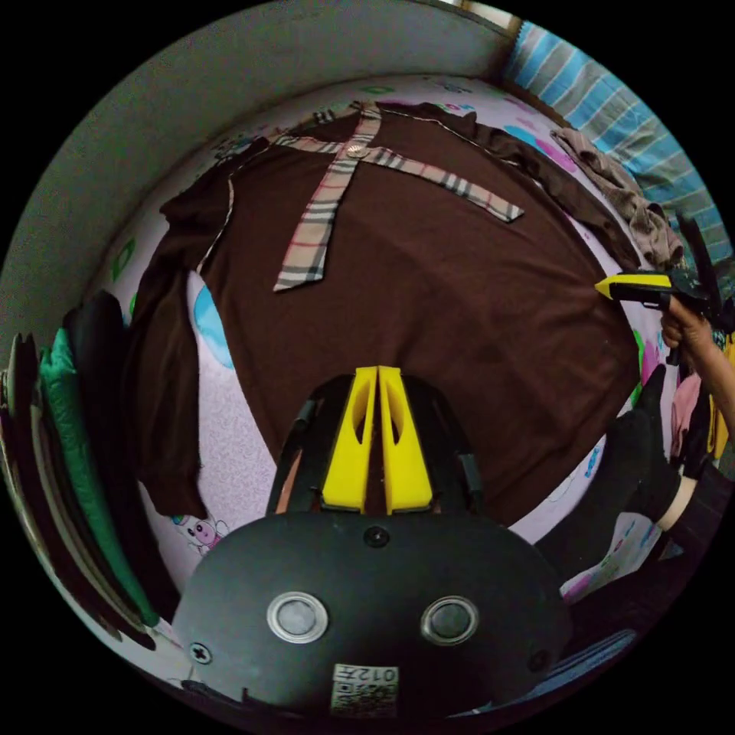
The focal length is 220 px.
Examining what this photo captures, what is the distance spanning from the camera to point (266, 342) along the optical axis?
0.205m

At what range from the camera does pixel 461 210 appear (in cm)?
21.0

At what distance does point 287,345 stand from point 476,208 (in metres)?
0.289

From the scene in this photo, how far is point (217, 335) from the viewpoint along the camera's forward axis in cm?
21.0

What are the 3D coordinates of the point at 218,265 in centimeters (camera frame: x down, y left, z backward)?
(-13.4, 18.8, -20.6)

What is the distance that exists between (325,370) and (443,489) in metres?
0.159

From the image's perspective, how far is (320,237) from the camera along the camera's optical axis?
0.688 feet

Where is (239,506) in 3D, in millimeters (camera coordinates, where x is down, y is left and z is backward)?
(153, 152, -192)

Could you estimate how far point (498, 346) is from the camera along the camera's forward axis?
0.652ft

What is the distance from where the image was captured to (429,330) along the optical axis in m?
0.201

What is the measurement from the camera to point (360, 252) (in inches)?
8.20

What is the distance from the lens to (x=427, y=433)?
8.3 cm

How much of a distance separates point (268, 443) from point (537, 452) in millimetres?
294

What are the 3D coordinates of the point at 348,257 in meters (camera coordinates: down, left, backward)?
(-0.123, 0.023, -0.208)

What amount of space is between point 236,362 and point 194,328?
3.42 inches

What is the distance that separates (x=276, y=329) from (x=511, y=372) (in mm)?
247

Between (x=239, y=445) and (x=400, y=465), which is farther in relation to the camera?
(x=239, y=445)

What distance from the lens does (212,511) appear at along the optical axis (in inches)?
7.50

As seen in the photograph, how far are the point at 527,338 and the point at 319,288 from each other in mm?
230

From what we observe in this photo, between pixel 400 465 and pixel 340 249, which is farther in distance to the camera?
pixel 340 249
